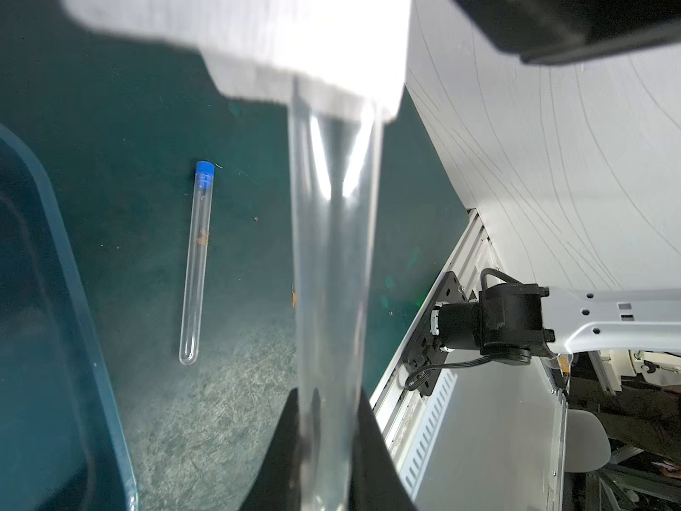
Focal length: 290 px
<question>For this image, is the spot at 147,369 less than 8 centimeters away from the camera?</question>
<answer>No.</answer>
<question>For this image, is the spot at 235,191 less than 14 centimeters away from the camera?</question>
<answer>No.</answer>
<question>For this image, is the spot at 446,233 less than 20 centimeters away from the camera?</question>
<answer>No.</answer>
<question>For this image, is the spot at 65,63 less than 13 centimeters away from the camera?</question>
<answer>No.</answer>
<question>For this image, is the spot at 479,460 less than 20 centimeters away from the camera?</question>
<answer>No.</answer>
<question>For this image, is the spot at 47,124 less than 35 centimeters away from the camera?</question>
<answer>Yes.</answer>
